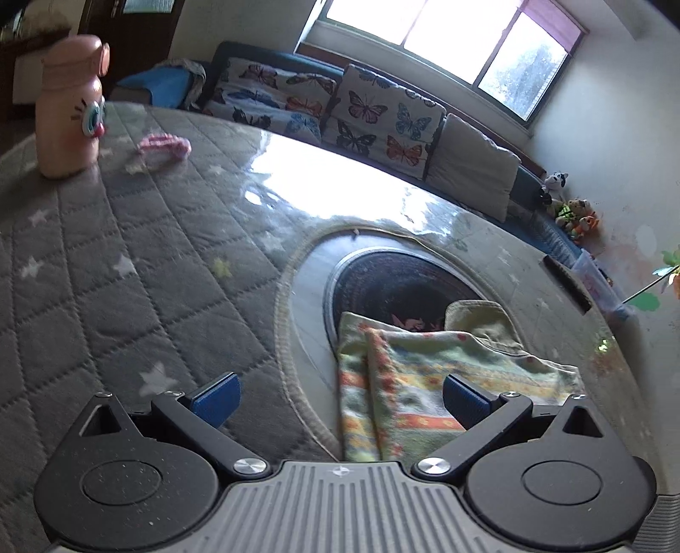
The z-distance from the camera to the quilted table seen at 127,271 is 19.5 cm.
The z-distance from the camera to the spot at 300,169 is 40.8 cm.
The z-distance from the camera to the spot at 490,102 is 214.3 cm.
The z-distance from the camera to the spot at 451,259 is 40.2 cm.
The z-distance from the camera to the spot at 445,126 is 156.2 cm.
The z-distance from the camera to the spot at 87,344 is 14.8 cm.
